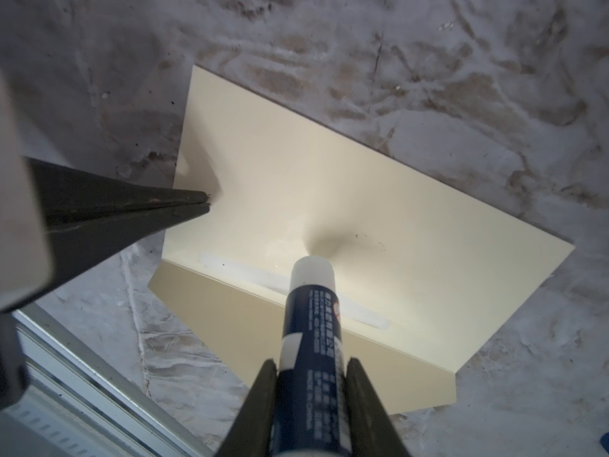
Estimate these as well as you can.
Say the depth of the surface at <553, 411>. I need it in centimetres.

19.4 cm.

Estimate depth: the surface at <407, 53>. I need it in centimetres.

11.2 cm.

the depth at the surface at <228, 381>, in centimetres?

21.3 cm.

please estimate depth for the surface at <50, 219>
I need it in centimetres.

9.0 cm.

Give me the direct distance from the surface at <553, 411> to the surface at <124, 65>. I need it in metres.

0.355 m.

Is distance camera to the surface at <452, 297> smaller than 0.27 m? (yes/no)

Yes.

